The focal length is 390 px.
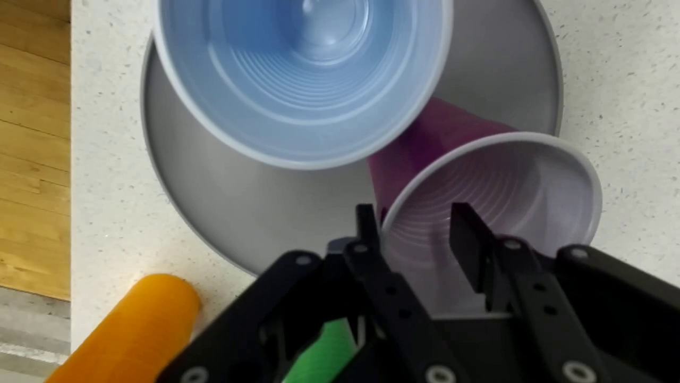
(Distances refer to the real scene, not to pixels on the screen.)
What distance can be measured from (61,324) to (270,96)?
1855 millimetres

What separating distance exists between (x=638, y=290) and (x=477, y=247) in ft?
0.158

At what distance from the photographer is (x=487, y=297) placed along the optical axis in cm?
13.7

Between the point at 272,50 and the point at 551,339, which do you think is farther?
the point at 272,50

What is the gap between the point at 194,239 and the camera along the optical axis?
307 mm

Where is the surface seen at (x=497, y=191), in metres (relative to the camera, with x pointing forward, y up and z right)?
(0.198, 0.000, 0.079)

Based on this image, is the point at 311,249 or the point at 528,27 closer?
the point at 528,27

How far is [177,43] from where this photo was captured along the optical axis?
0.414 ft

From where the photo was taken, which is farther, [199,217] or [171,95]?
[199,217]

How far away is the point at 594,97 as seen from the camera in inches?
9.66

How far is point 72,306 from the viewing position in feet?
1.121

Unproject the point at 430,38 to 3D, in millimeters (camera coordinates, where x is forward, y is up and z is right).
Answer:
(132, 52, 30)

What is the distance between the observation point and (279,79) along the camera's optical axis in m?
0.185

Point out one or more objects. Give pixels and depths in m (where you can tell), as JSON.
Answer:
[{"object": "blue cup", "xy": [319, 117], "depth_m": 0.163}, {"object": "purple cup", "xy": [398, 155]}]

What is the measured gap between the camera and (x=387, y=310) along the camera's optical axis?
91 millimetres

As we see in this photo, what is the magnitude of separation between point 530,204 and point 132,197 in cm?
26.8

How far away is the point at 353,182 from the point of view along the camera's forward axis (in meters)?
0.273

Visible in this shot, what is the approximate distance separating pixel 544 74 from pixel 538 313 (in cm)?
18.7
